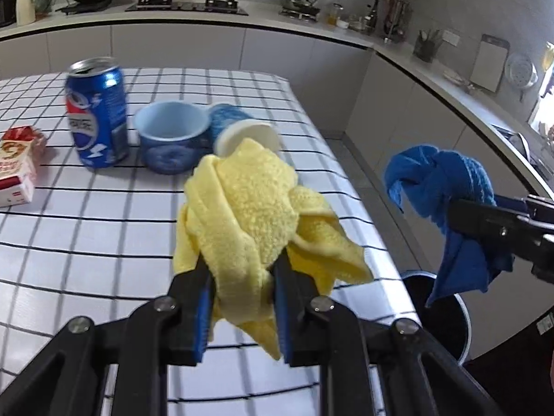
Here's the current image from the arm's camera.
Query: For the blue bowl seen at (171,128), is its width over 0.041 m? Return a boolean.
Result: True
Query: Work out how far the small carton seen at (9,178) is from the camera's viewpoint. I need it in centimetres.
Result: 21.0
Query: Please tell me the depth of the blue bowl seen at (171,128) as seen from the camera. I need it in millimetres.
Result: 317
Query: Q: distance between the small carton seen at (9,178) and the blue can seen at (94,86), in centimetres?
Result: 12.6
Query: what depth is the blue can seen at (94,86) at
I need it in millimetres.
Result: 226
